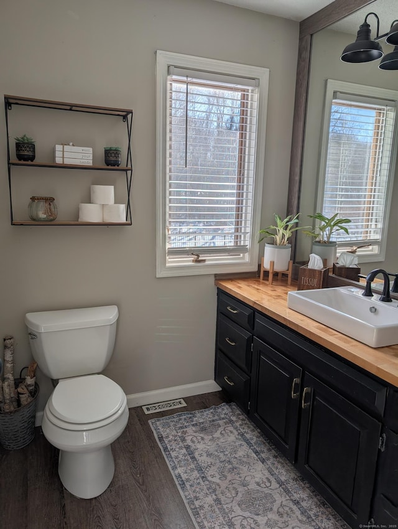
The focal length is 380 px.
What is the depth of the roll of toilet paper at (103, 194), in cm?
215.2
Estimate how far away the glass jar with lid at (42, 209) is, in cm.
205.1
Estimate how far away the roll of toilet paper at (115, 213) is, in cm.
218.9
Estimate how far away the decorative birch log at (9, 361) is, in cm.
215.4
